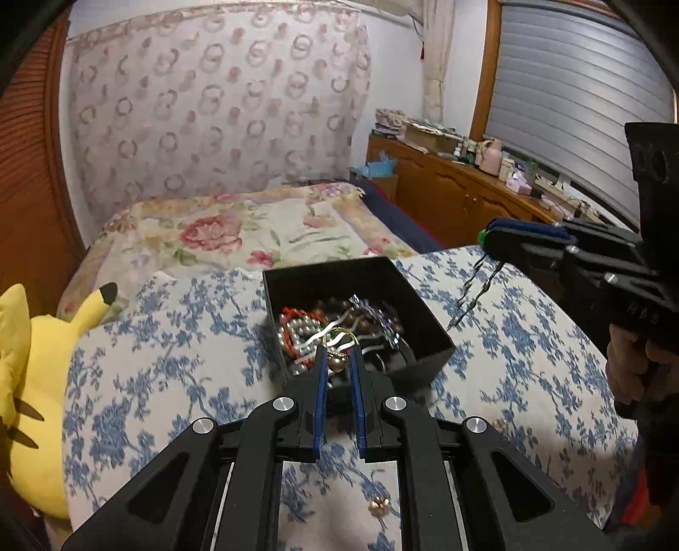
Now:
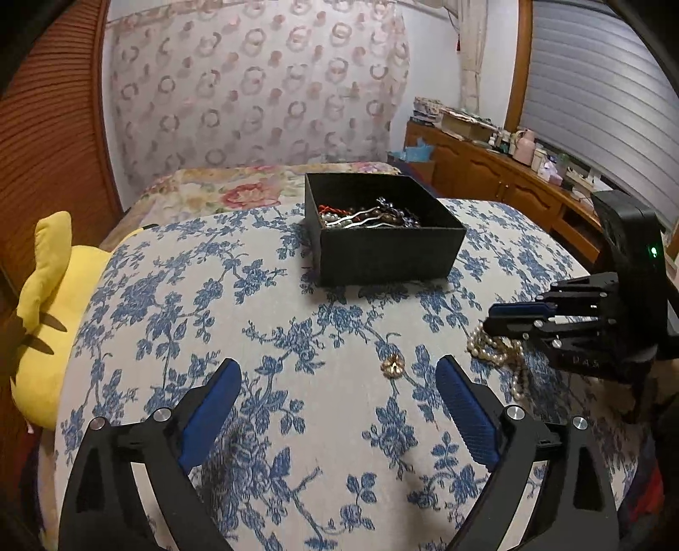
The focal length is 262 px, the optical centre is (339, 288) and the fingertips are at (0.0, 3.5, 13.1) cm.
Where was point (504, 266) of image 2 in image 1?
[489, 347]
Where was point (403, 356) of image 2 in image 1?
[389, 493]
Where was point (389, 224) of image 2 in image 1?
[366, 337]
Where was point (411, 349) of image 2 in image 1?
[395, 484]
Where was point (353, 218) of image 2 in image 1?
[324, 336]
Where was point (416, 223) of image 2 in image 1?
[395, 321]
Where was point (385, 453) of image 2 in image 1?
out of view
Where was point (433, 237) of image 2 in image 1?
[420, 367]
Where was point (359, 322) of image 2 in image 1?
[342, 464]
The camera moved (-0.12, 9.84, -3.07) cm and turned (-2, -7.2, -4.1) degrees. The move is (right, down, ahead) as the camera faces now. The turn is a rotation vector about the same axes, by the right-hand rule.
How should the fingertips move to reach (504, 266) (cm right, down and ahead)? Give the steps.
In image 1: (489, 347)
Lens distortion: too large to triangulate
Depth by eye ≈ 27.0 cm
Right of the camera ≈ 20.0 cm
Down from the camera ≈ -2.7 cm
Offset = (right, down, depth) - fingertips = (20.0, -2.7, 27.0) - (0.0, 3.5, 13.1) = (20.0, -6.2, 13.9) cm
Between the fingers? no
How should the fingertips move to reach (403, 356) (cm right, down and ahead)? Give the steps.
In image 1: (389, 493)
Lens distortion: too large to triangulate
Depth by eye ≈ 17.5 cm
Right of the camera ≈ 4.5 cm
Down from the camera ≈ 4.8 cm
Offset = (right, down, depth) - fingertips = (4.5, 4.8, 17.5) - (0.0, 3.5, 13.1) = (4.5, 1.3, 4.4) cm
Between the fingers? no
